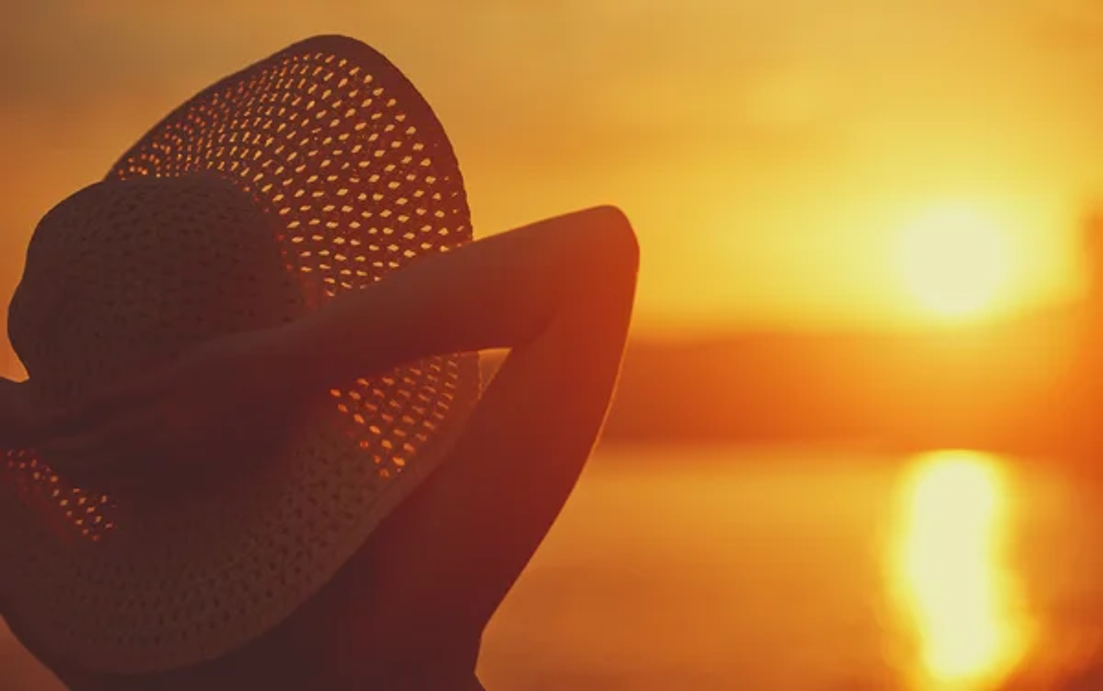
The hat crown seen at (142, 280) — depth?
Answer: 144 cm
I need the actual distance from the hat crown seen at (142, 280) to the spot at pixel (524, 260), not the on-screen one.
Answer: 24 cm
the spot at pixel (302, 133) or the spot at pixel (524, 260) nearer to camera
Answer: the spot at pixel (524, 260)
How much distance separates the camera from the spot at pixel (238, 392)?
Answer: 140 cm
